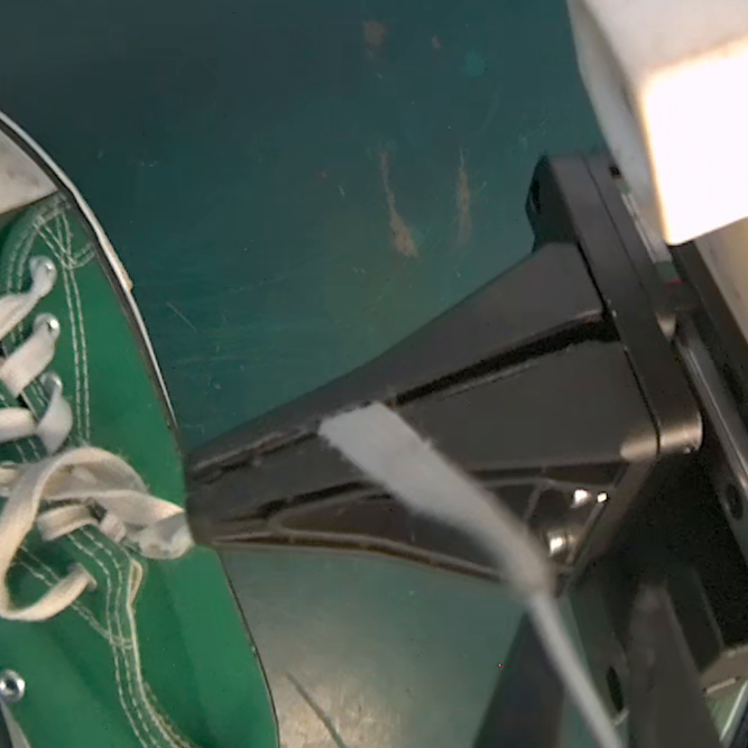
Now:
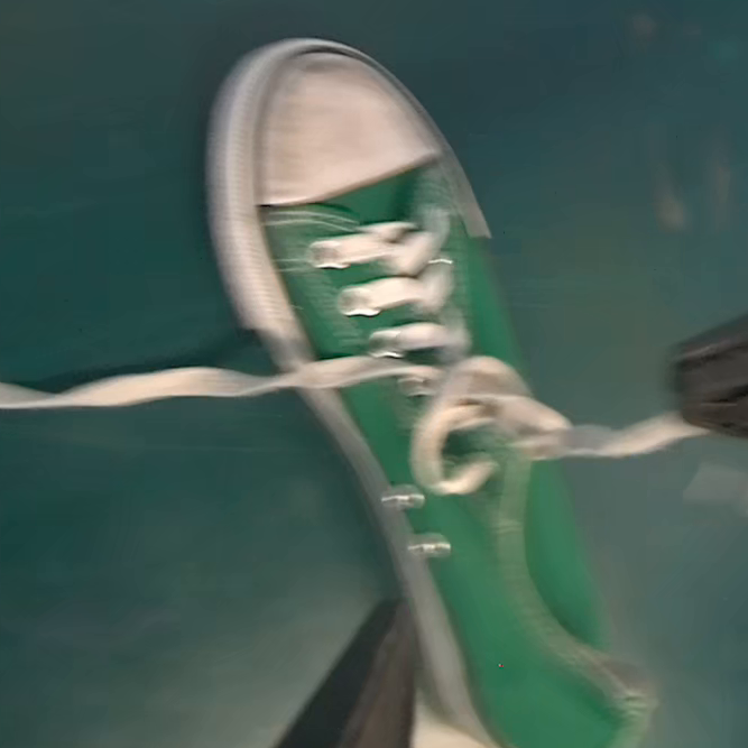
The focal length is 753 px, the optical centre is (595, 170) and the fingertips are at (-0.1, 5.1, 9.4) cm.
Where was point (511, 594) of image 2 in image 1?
[130, 724]
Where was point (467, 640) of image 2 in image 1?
out of view
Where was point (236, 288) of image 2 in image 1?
out of view
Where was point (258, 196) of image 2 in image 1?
out of view
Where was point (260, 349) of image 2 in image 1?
out of view
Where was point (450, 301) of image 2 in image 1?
[49, 376]
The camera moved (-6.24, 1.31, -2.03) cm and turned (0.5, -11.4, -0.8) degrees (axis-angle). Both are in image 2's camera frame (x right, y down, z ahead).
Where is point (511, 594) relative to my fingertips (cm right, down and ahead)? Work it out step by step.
In image 1: (130, 724)
Lens distortion: small
Corrected for the turn = (130, 724) rotated by (-0.5, 11.4, 0.8) degrees = (308, 676)
Parallax in x = 308 - 511 = -203 px
Pixels from centre = 308 - 595 = -287 px
Depth = (focal length × move right - pixels from centre × move ahead) / parallax = (753 × (-6.24) - (-287) × (-2.03)) / (-203) = (-4698.72 - 582.61) / (-203) = -5281.33 / (-203) = 26.0 cm
Right of the camera ≈ -2.9 cm
Down from the camera ≈ 13.6 cm
From the fingertips = (right, down, depth) - fingertips = (-2.9, 13.6, 26.0) - (-0.1, 5.1, 9.4) = (-2.8, 8.5, 16.6) cm
Between the fingers? no
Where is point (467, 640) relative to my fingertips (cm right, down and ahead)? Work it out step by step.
In image 1: out of view, so can't triangulate
Estimated depth ≈ 25.0 cm
Right of the camera ≈ -4.2 cm
Down from the camera ≈ 14.5 cm
From the fingertips = (right, down, depth) - fingertips = (-4.2, 14.5, 25.0) - (-0.1, 5.1, 9.4) = (-4.1, 9.4, 15.6) cm
Between the fingers? no
